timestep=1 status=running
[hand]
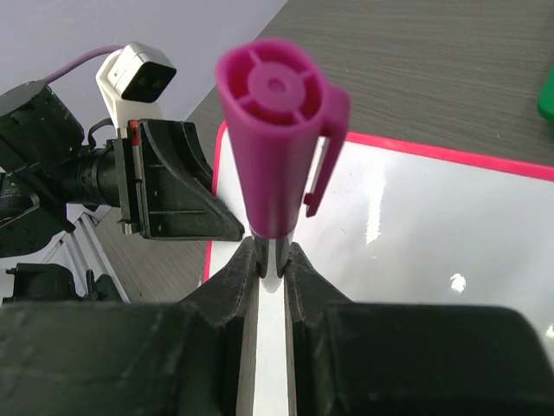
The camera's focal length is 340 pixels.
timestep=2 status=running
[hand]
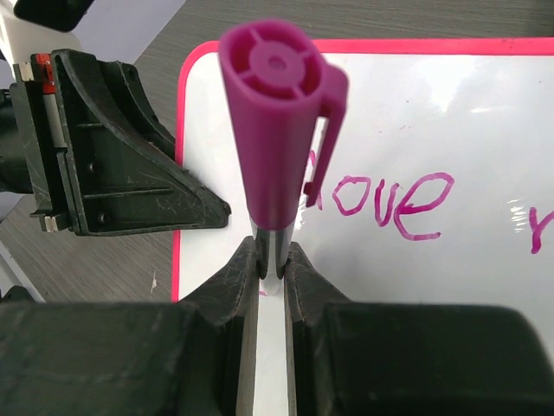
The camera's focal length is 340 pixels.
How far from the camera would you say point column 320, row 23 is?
about 438 mm
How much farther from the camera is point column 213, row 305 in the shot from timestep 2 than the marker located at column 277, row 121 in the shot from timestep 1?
32 mm
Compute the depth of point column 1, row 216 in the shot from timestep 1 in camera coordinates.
about 309 mm
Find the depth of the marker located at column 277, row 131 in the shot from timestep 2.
about 43 mm
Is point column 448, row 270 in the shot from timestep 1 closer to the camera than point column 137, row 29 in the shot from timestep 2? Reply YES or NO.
YES
